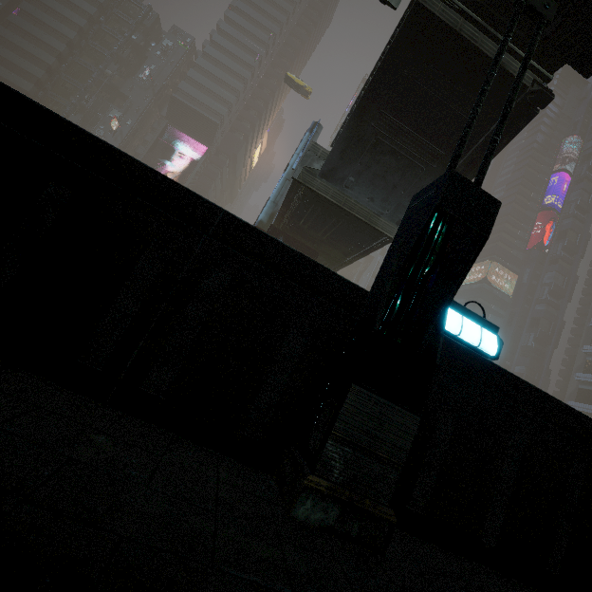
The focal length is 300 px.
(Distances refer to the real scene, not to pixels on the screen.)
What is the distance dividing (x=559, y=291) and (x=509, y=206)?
24201 millimetres

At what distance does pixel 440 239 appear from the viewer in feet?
10.3

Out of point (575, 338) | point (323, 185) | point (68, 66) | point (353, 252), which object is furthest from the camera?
point (575, 338)

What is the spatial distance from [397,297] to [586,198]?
105418mm

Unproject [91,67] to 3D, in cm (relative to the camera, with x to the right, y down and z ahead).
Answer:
(-3672, -4107, 5514)

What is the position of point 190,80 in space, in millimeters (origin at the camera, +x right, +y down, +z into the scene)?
(-18837, -38544, 54567)

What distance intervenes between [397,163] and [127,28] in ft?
240

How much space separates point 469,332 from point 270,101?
245ft

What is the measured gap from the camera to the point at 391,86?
32.6 feet

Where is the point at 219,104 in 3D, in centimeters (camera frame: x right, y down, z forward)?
(-1376, -3456, 5516)

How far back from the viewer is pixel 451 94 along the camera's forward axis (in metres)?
9.68

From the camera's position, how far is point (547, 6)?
3406 millimetres

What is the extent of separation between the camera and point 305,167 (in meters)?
12.6

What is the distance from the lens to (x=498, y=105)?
958 centimetres

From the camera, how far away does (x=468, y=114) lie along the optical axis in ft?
32.6

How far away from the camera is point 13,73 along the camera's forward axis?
49.4 m

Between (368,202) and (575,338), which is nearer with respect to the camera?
(368,202)

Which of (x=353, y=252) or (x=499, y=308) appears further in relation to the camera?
(x=499, y=308)

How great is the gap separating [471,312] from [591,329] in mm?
87420

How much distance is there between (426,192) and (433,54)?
9.35 metres

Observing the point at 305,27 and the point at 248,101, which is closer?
the point at 248,101

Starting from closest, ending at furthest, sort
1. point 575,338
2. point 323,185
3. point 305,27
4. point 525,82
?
point 525,82
point 323,185
point 305,27
point 575,338

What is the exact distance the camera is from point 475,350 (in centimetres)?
349
